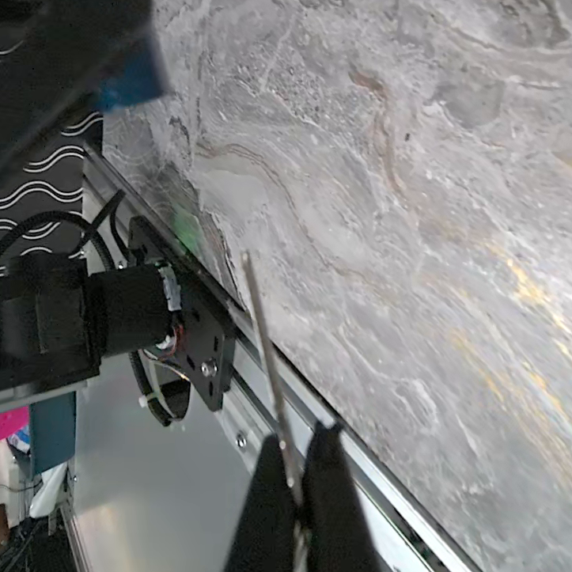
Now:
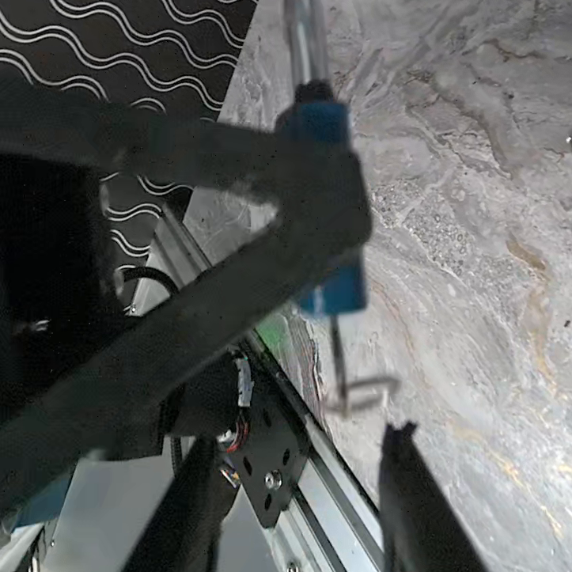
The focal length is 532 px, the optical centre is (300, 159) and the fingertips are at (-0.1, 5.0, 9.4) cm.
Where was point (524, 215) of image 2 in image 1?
[358, 40]
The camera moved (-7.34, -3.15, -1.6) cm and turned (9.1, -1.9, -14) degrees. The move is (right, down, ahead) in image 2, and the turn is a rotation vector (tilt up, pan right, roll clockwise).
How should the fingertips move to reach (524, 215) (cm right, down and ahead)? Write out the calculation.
Match in image 1: (358, 40)
Lens distortion: small
With the camera's turn undone = (358, 40) rotated by (-9.1, 1.9, 14) degrees = (391, 144)
Shift in x = 391 - 524 = -133 px
Pixels from centre = 391 - 300 = 91 px
Depth = (focal length × move right - pixels from centre × move ahead) / shift = (532 × (-7.34) - 91 × (-1.6)) / (-133) = (-3904.88 - (-145.6)) / (-133) = -3759.28 / (-133) = 28.3 cm
Right of the camera ≈ 11.9 cm
Down from the camera ≈ 2.8 cm
From the fingertips = (right, down, depth) - fingertips = (11.9, 2.8, 28.3) - (-0.1, 5.0, 9.4) = (12.0, -2.2, 18.9) cm
Between the fingers? no
